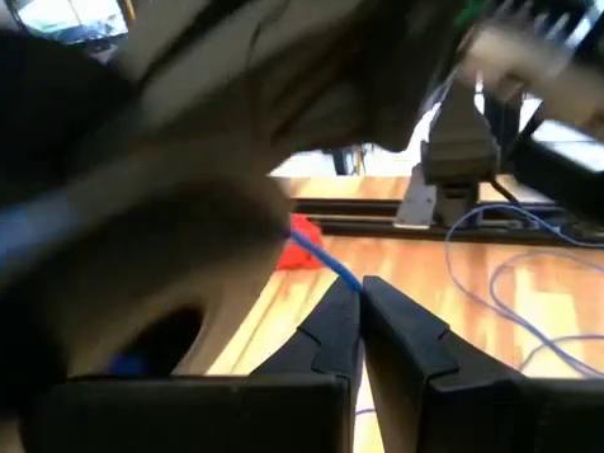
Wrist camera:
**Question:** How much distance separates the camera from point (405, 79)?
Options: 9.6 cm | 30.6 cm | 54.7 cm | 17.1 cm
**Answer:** 9.6 cm

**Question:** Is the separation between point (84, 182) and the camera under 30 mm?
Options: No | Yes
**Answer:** No

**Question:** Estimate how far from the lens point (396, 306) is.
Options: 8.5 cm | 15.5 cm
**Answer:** 8.5 cm

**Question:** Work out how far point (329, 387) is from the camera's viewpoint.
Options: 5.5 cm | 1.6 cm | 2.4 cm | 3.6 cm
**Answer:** 3.6 cm

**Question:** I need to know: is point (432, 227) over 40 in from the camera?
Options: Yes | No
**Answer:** No

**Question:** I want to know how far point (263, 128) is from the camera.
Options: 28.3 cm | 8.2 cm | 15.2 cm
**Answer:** 8.2 cm

